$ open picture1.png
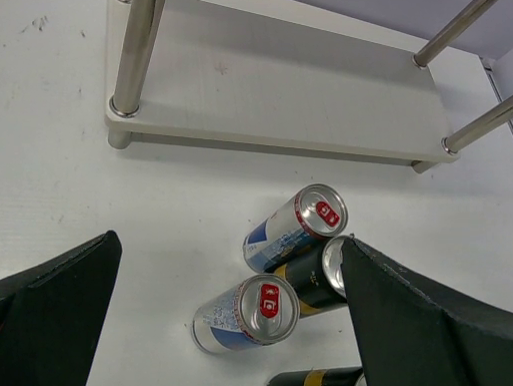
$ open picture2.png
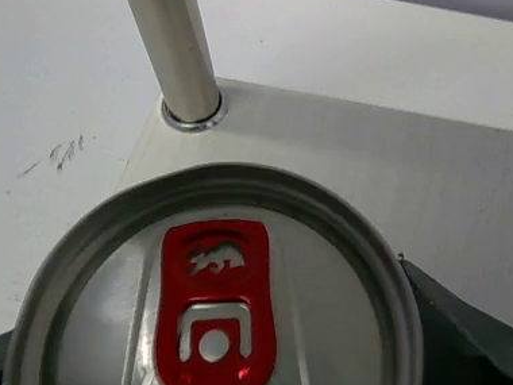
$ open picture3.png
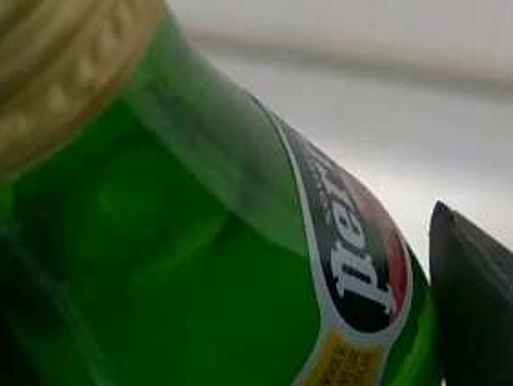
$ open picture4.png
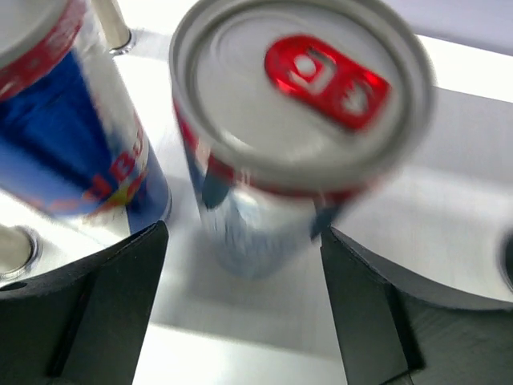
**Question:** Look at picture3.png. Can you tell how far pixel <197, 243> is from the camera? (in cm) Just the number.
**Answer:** 8.1

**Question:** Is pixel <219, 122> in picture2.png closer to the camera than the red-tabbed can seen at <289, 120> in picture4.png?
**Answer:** Nope

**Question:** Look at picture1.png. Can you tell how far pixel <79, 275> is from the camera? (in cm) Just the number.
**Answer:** 11.4

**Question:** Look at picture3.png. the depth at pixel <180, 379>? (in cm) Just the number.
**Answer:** 8.8

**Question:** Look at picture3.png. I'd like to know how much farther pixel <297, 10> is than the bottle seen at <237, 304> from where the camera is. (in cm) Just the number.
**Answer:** 22.3

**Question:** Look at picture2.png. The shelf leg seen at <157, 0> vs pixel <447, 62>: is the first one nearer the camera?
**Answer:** Yep

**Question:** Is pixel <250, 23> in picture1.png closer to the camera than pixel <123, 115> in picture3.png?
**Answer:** Nope

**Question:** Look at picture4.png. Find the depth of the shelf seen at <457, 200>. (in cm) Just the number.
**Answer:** 20.5

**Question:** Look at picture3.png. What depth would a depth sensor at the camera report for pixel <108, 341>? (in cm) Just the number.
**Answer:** 8.4

